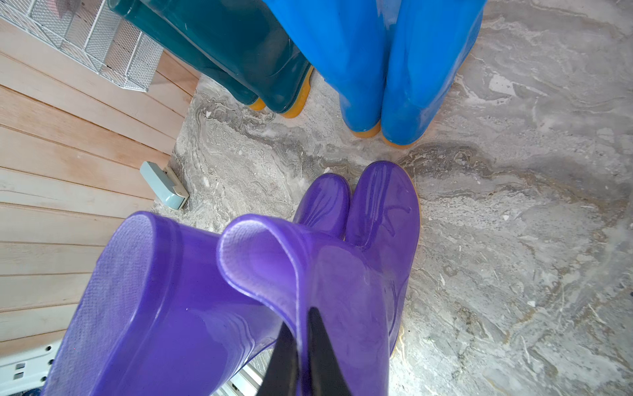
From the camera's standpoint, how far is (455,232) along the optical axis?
27.8 centimetres

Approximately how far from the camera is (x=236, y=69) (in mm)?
309

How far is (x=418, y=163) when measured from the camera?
314 millimetres

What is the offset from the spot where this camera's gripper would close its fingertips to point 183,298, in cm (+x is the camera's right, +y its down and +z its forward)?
(-7.1, 0.6, 3.5)

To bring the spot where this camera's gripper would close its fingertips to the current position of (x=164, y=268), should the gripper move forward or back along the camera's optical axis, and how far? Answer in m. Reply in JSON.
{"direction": "forward", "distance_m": 0.024}

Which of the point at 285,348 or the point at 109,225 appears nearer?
the point at 285,348

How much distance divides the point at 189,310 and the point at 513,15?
0.484m

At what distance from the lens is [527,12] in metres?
0.290

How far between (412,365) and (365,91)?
1.037ft

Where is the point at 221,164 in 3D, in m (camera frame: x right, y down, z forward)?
(-0.190, -0.065, 0.513)

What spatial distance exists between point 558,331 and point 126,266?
379 mm

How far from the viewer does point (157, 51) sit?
0.485 meters

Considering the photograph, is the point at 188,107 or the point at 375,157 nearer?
the point at 375,157

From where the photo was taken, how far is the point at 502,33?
0.298 meters

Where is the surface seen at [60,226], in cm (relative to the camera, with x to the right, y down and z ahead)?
(-56.1, 6.9, 51.1)

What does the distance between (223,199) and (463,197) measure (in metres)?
0.431

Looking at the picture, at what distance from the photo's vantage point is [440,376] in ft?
0.843

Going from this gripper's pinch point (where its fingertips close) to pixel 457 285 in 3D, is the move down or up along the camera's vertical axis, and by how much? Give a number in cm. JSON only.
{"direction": "down", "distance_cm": 5.1}

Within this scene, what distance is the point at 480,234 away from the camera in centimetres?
26.6

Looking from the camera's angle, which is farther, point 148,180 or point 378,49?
point 148,180

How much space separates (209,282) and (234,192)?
1.129 ft

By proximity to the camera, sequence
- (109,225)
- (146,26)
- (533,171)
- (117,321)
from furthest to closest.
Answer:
(109,225)
(146,26)
(533,171)
(117,321)

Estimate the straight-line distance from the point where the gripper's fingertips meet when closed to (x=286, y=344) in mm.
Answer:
24

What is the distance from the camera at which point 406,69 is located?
0.542 ft

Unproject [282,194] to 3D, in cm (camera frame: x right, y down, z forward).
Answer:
(-4.1, -0.1, 41.5)

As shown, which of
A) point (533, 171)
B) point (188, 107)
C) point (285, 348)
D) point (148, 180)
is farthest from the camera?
point (188, 107)
